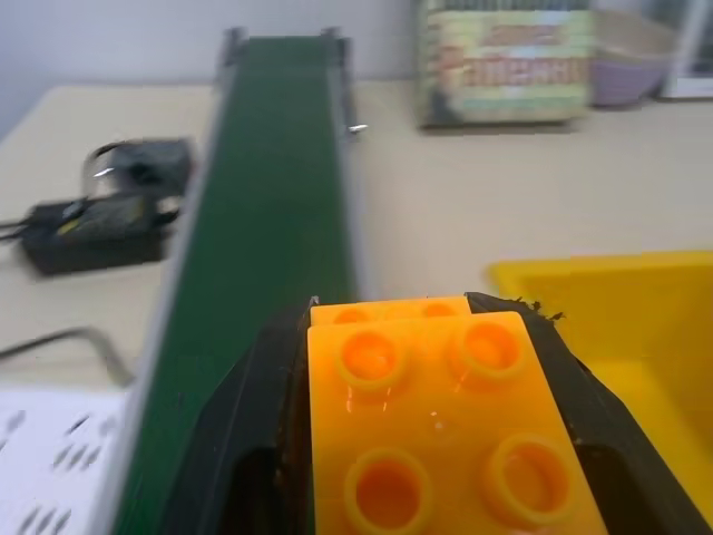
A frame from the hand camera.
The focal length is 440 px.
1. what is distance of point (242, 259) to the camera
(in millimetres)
The camera is 218 millimetres from point (242, 259).
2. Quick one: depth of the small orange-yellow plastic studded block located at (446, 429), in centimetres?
Roughly 6.2 centimetres from the viewpoint.
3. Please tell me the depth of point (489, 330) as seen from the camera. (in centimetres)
7.1 centimetres, roughly.
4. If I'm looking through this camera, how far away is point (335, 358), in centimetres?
It's about 6.8 centimetres away.
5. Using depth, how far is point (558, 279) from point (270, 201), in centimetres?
The distance is about 15.8 centimetres.
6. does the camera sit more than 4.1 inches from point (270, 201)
Yes.
